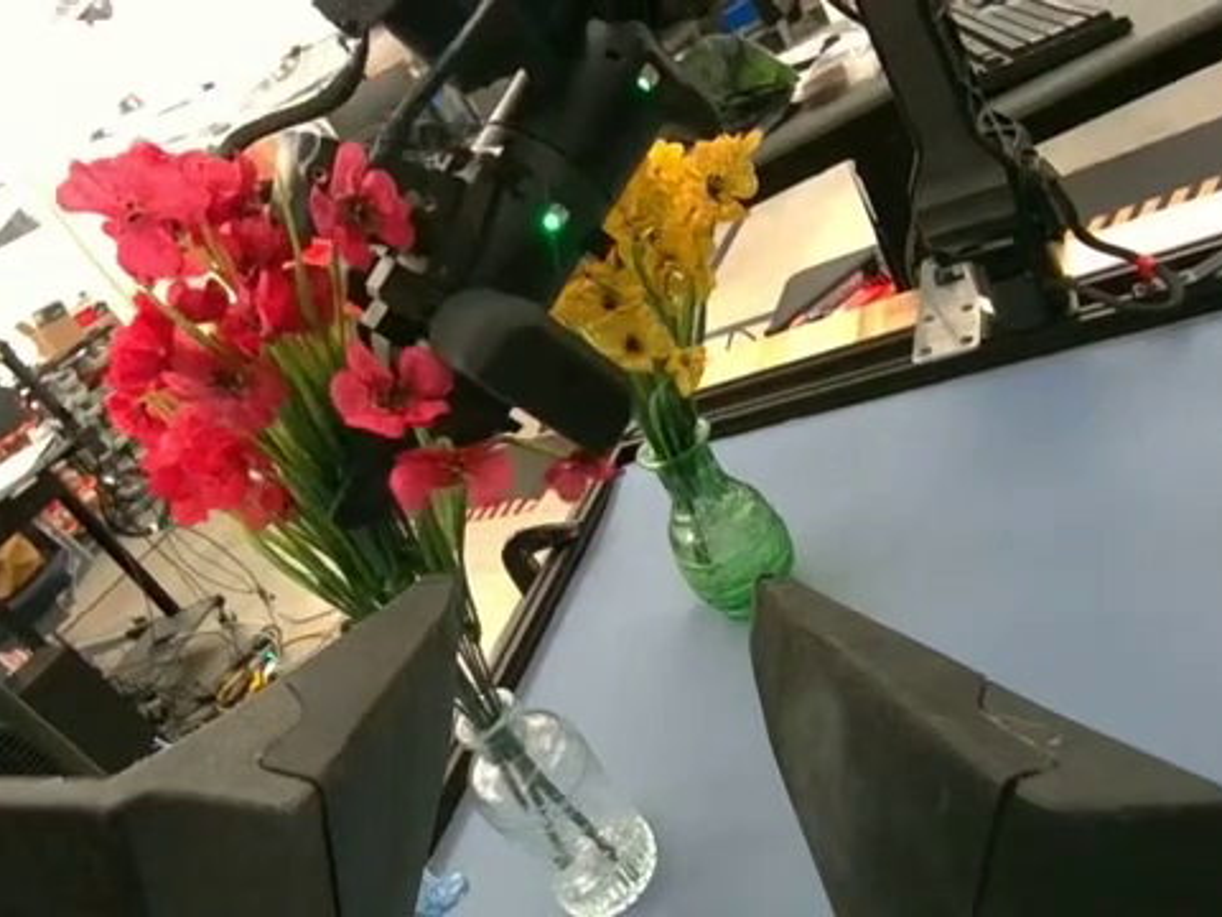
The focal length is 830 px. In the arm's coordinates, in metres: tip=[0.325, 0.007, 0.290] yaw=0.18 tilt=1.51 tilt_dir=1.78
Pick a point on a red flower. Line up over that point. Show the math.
Red flower: at (357, 212)
Spot straight below the gripper: below the image
Offset right in the image ≈ -0.041 m
Offset up in the image ≈ 0.164 m
Image right, in the arm's axes = (cos(yaw), sin(yaw)) = (cos(0.18), sin(0.18)) = (0.984, 0.179)
Image up, in the arm's axes = (-sin(yaw), cos(yaw)) = (-0.179, 0.984)
Move = offset right × image right + offset up × image up = -0.041 × (0.984, 0.179) + 0.164 × (-0.179, 0.984) = (-0.070, 0.154) m
Target = tip + move = (0.325, 0.007) + (-0.070, 0.154) = (0.255, 0.161) m
Length of the move = √((-0.070)² + 0.154²) = 0.169 m
Lined up before the move (within 0.02 m)? 0.169 ≥ 0.02, so no
